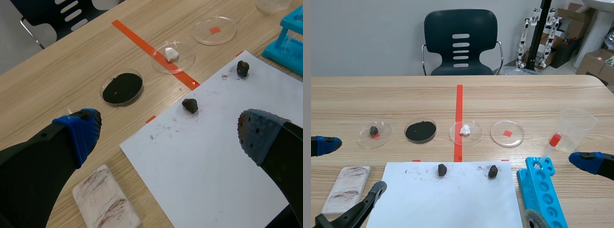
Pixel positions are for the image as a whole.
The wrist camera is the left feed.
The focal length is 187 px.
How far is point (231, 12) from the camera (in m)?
0.429
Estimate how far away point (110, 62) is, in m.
0.423
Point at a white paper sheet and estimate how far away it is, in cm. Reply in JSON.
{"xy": [213, 156], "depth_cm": 27.1}
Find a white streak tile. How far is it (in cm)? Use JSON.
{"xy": [106, 202], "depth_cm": 25.4}
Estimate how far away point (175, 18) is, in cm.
45.9
